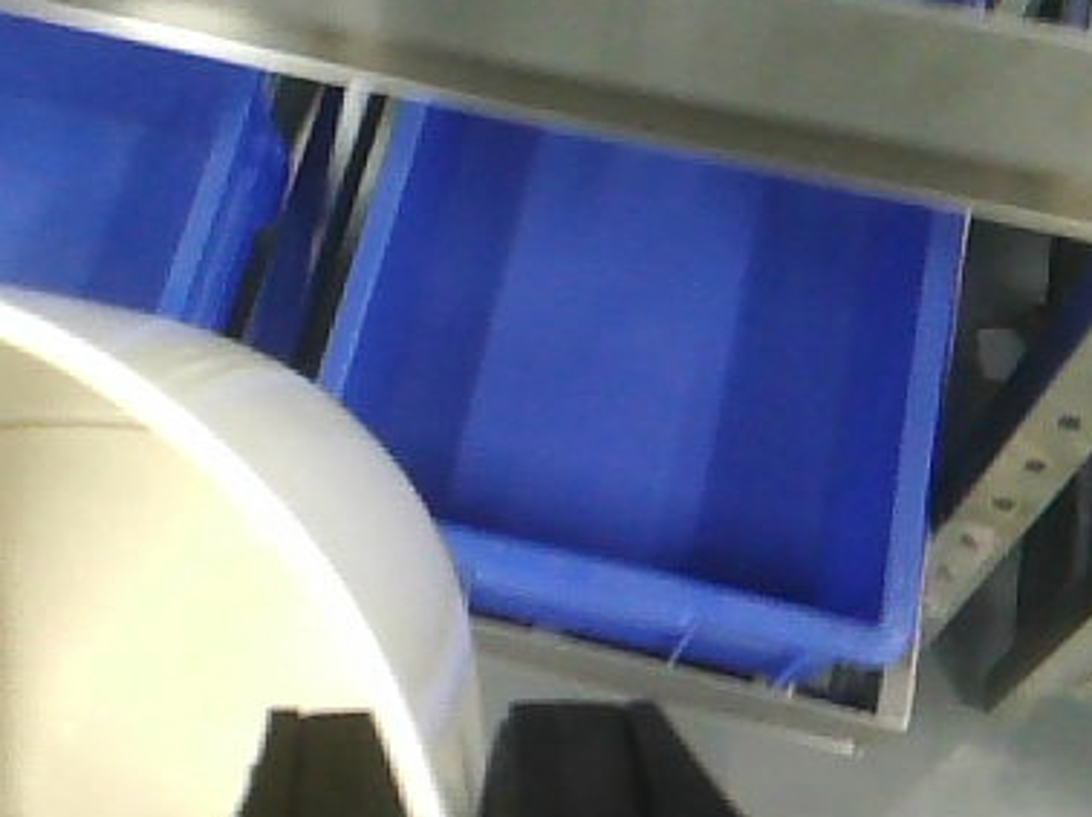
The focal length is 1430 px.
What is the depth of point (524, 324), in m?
0.92
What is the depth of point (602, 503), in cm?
89.5
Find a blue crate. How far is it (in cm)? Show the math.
Pixel: (651, 373)
Endpoints: (334, 332), (928, 459)
Apparent size = √((928 - 334)² + (459 - 332)²) = 607 px
True size ≈ 37.8 cm
Distance = focal length · true size / apparent size = 1430 · 37.8 / 607 = 89.1 cm
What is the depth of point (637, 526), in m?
0.89
